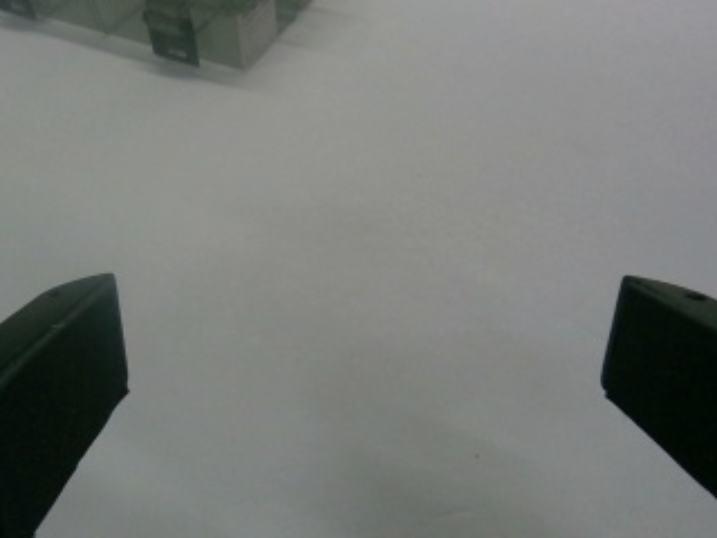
Question: How far from the camera would you say the point at x=458, y=97 is? [centimetres] A rough figure will do.
Answer: approximately 25 cm

Question: Estimate the true distance between the point at x=290, y=469 and the point at x=72, y=350. [centimetres] A rough figure will do.
Answer: approximately 9 cm

Question: whats closer to the camera the point at x=243, y=314 or the point at x=252, y=501
Answer: the point at x=252, y=501

Question: please estimate depth for the point at x=19, y=303
[centimetres] A rough figure will do.
Answer: approximately 17 cm

Question: How far apart, point to point, are the point at x=467, y=50 and the point at x=252, y=501? [centimetres] A rough figure will do.
Answer: approximately 25 cm

